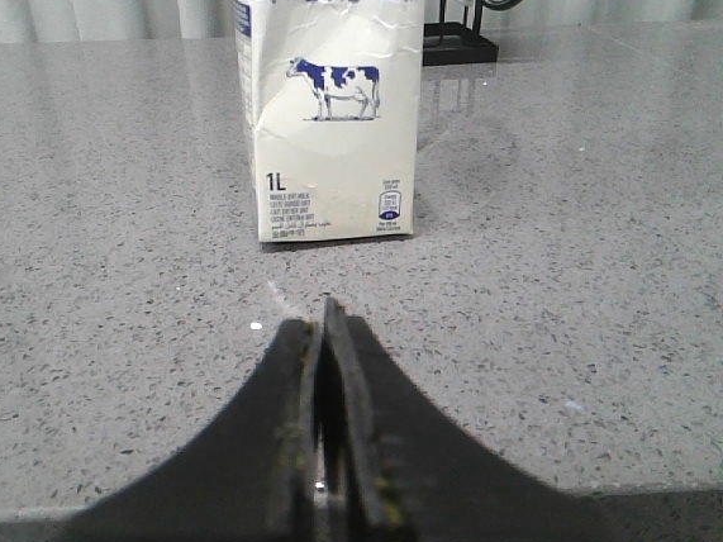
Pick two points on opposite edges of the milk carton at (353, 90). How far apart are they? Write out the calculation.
Physical size ~ 7.4 cm
Endpoints: (242, 90), (418, 90)
Apparent size = 418 - 242 = 176 px
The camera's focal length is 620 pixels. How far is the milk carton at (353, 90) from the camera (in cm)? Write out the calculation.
Depth = focal length * physical size / apparent size = 620 * 7.4 / 176 = 26.1 cm
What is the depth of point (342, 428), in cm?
9.0
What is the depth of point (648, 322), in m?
0.235
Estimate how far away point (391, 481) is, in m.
0.064
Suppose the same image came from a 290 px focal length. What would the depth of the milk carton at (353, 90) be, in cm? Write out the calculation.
Depth = focal length * physical size / apparent size = 290 * 7.4 / 176 = 12.2 cm
